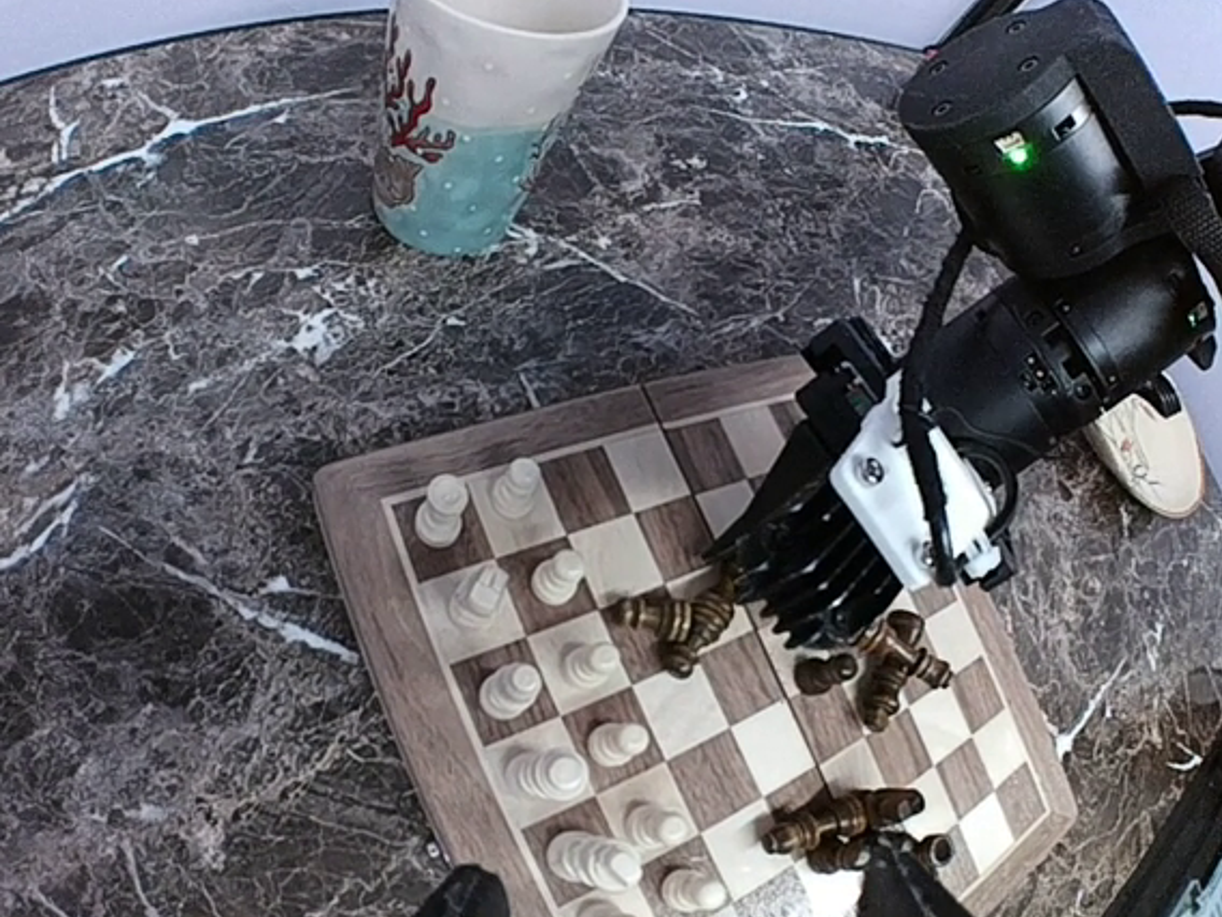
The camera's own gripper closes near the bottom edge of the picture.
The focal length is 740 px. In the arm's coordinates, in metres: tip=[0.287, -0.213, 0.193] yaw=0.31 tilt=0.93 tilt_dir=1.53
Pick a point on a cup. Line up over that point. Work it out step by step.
Cup: pixel (489, 61)
Spot straight below the gripper: (484, 851)
Error right in the image: about -0.046 m
Error up in the image: about 0.246 m
Image right, in the arm's axes = (cos(yaw), sin(yaw)) = (cos(0.31), sin(0.31)) = (0.952, 0.305)
Image up, in the arm's axes = (-sin(yaw), cos(yaw)) = (-0.305, 0.952)
Move = error right * image right + error up * image up = -0.046 * (0.952, 0.305) + 0.246 * (-0.305, 0.952) = (-0.119, 0.220) m
New position = tip + move = (0.287, -0.213) + (-0.119, 0.220) = (0.168, 0.007) m
Distance to move = sqrt((-0.119)^2 + 0.220^2) = 0.250 m
Lined up before moving (within 0.02 m)? 0.250 >= 0.02, so no
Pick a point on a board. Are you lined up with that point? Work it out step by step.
Board: pixel (652, 468)
Spot straight below the gripper: (484, 851)
Error right in the image: about 0.059 m
Error up in the image: about 0.152 m
Image right, in the arm's axes = (cos(yaw), sin(yaw)) = (cos(0.31), sin(0.31)) = (0.952, 0.305)
Image up, in the arm's axes = (-sin(yaw), cos(yaw)) = (-0.305, 0.952)
Move = error right * image right + error up * image up = 0.059 * (0.952, 0.305) + 0.152 * (-0.305, 0.952) = (0.010, 0.163) m
New position = tip + move = (0.287, -0.213) + (0.010, 0.163) = (0.297, -0.050) m
Distance to move = sqrt(0.010^2 + 0.163^2) = 0.163 m
Lined up (within 0.02 m)? 0.163 >= 0.02, so no
